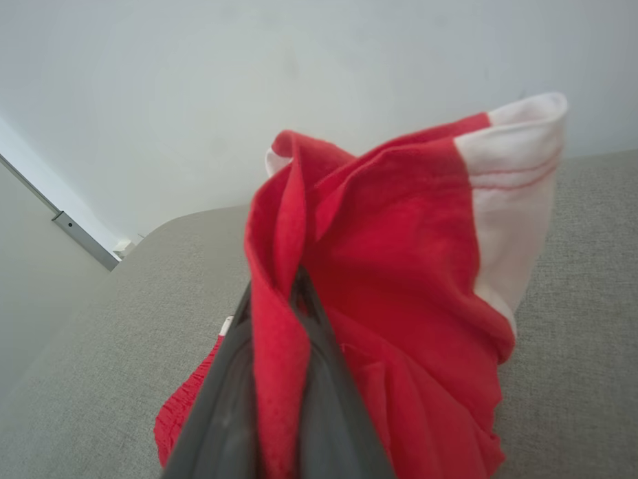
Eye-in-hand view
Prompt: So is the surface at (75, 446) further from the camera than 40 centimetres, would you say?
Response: no

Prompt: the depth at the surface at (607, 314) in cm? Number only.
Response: 17.6

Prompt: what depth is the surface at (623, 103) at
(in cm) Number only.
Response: 36.8

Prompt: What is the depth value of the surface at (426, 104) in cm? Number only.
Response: 43.8

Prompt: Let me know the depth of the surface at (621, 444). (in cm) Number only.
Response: 13.4

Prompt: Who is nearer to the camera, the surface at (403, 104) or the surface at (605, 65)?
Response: surface at (605, 65)

